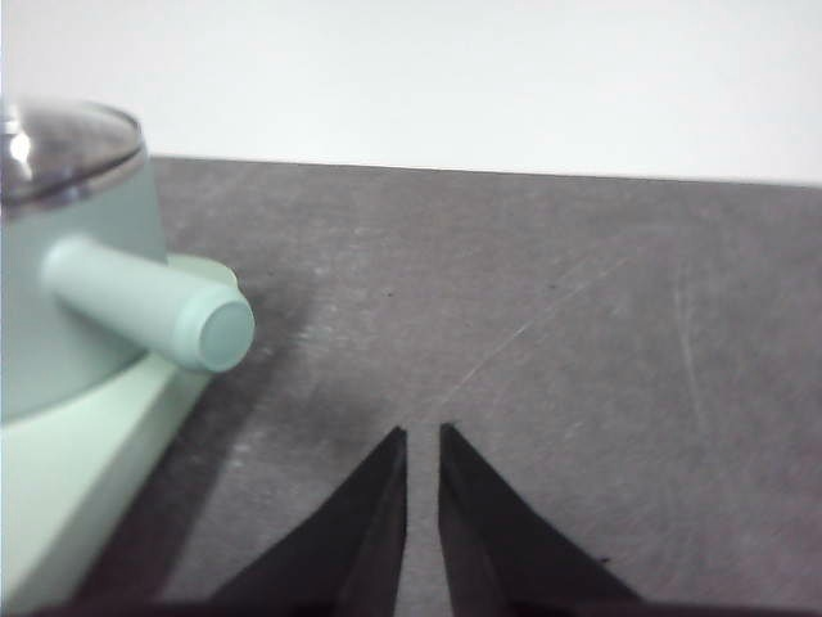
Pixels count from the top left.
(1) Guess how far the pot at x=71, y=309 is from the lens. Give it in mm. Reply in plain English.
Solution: It's roughly 232mm from the lens.
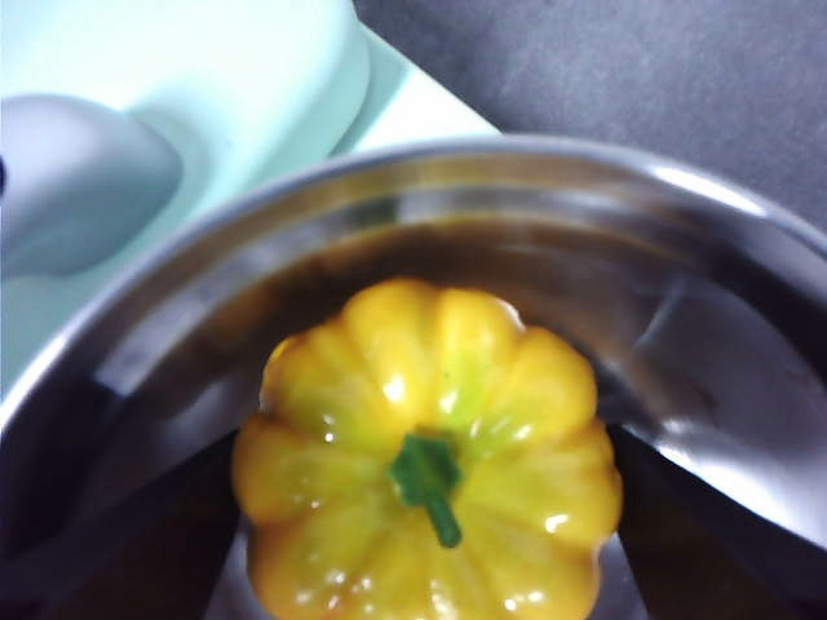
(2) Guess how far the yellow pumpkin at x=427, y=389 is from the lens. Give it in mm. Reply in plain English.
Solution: It's roughly 96mm from the lens.
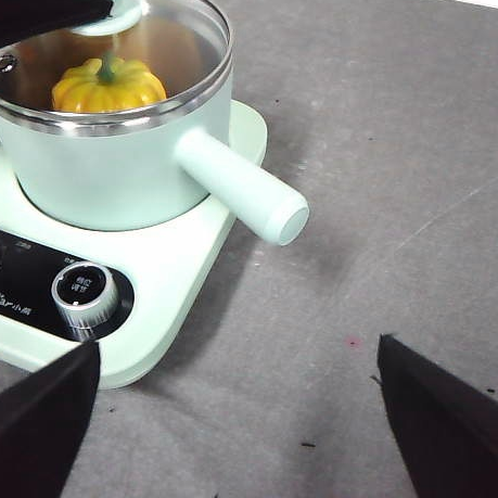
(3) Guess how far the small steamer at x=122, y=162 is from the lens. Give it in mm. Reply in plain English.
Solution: It's roughly 276mm from the lens.
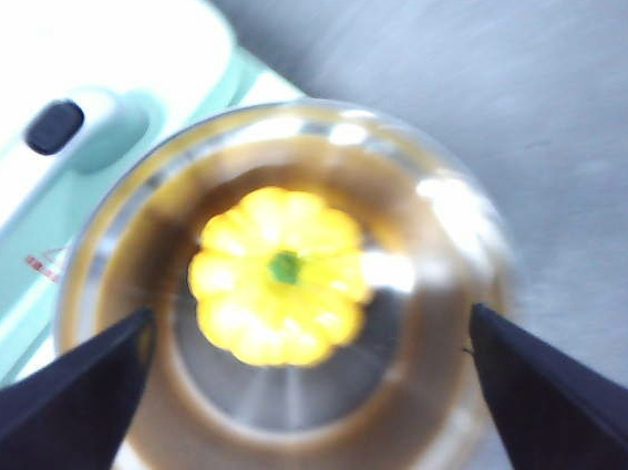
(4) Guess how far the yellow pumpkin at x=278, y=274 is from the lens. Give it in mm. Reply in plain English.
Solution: It's roughly 200mm from the lens.
